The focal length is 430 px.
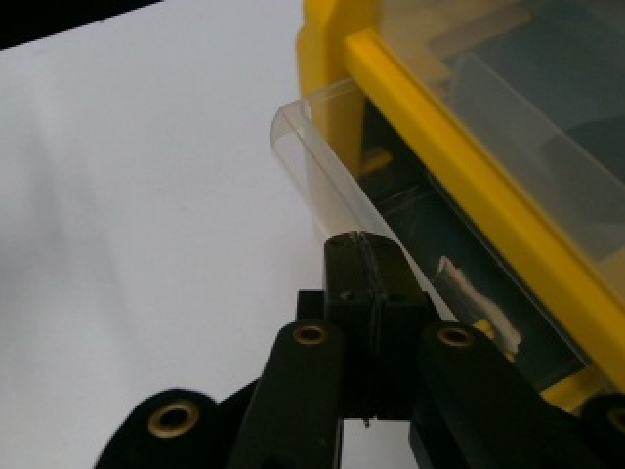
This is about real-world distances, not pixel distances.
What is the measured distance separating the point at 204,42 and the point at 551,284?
30.4 cm

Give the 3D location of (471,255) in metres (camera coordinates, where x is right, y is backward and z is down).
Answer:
(0.073, -0.195, 0.009)

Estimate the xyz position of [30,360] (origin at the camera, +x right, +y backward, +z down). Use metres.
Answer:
(-0.136, -0.204, 0.061)

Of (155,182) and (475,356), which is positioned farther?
(155,182)

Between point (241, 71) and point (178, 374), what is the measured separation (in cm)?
20.7

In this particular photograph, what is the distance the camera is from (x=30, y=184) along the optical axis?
0.843 feet

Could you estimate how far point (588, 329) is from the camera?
8.7 cm

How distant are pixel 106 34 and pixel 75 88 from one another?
6.0 cm

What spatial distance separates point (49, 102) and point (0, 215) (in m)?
0.09

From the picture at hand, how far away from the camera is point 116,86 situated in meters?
0.30

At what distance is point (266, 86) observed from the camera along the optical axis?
290mm

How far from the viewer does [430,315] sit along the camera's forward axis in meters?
0.08

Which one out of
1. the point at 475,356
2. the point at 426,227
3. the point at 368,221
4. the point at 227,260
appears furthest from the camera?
the point at 227,260

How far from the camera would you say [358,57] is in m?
0.12

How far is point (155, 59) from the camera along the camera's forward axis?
310mm

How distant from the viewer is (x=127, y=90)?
294 mm

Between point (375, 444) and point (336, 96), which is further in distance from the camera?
point (375, 444)
